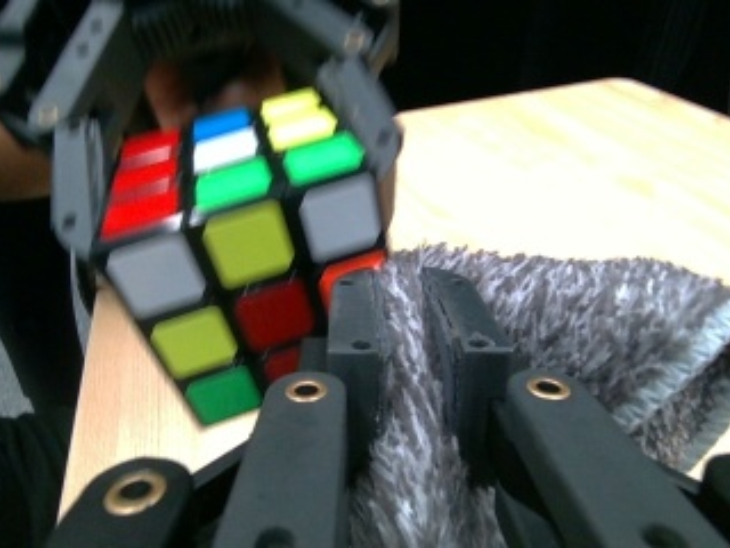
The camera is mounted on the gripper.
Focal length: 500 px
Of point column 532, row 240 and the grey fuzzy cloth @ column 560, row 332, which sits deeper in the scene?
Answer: Point column 532, row 240.
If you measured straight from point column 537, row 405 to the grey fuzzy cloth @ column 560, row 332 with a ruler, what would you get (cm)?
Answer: 2 centimeters.
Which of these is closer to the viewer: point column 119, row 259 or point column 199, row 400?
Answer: Point column 119, row 259.
